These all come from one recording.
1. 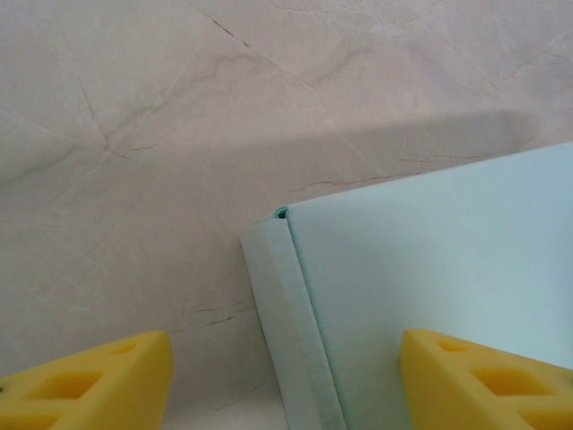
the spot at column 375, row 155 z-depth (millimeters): 153
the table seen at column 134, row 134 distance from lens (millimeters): 124
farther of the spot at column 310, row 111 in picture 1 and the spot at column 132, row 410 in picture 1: spot at column 310, row 111 in picture 1
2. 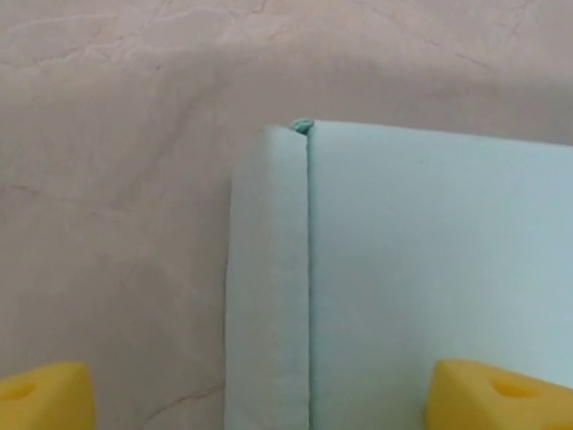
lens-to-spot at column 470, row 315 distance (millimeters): 97
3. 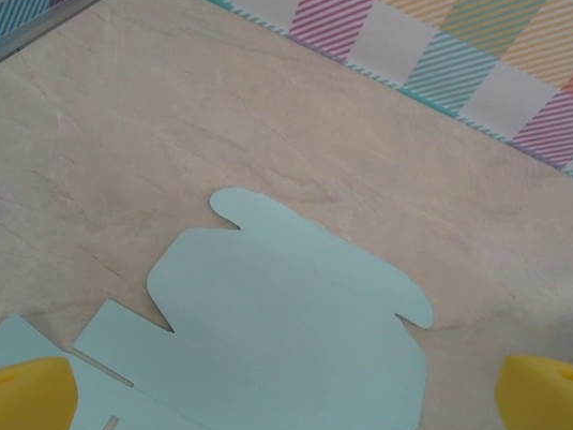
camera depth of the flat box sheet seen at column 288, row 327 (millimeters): 303
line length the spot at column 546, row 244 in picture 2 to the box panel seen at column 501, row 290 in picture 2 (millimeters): 13
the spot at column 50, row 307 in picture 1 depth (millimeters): 106
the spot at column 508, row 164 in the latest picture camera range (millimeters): 538
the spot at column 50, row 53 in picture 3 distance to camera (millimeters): 395
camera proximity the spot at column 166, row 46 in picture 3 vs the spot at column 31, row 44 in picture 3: spot at column 31, row 44 in picture 3
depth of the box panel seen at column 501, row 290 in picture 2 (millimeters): 99
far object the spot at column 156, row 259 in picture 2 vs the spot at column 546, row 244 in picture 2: spot at column 156, row 259 in picture 2
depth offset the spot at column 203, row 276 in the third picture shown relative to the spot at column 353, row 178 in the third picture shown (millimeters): -120
